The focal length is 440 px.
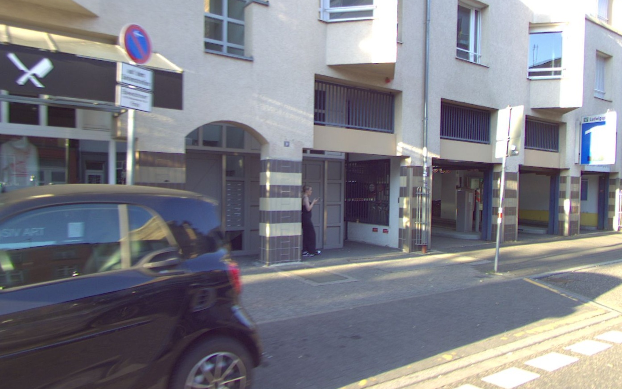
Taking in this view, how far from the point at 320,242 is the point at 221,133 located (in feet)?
11.9

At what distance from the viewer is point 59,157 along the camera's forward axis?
398 inches

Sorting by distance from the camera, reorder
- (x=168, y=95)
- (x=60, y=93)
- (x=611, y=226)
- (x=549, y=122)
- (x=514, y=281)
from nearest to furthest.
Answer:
(x=60, y=93)
(x=168, y=95)
(x=514, y=281)
(x=549, y=122)
(x=611, y=226)

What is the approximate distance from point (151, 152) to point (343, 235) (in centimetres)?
575

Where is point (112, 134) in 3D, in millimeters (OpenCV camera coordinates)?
(-3251, -951, 7091)

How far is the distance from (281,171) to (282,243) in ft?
4.53

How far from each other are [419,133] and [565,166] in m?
7.76

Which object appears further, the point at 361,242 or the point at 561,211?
the point at 561,211

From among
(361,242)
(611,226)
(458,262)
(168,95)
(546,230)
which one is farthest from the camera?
(611,226)

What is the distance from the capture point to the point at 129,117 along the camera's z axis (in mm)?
7029

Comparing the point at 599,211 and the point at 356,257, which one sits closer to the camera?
the point at 356,257

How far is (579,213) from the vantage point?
1946 cm

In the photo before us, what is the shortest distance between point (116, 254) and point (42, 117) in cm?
500

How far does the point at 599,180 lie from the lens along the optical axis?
61.9 feet

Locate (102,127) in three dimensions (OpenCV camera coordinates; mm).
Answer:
(-3403, -1054, 7068)

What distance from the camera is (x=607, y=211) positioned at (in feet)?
60.5

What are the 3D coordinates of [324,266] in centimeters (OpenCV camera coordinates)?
(25, 136, 874)

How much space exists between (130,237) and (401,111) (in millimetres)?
9057

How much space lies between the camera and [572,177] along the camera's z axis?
615 inches

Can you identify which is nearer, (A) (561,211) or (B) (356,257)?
(B) (356,257)

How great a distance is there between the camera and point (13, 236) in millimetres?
2295

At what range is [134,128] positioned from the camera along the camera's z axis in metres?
7.08

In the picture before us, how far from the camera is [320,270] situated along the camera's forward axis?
8.39 meters
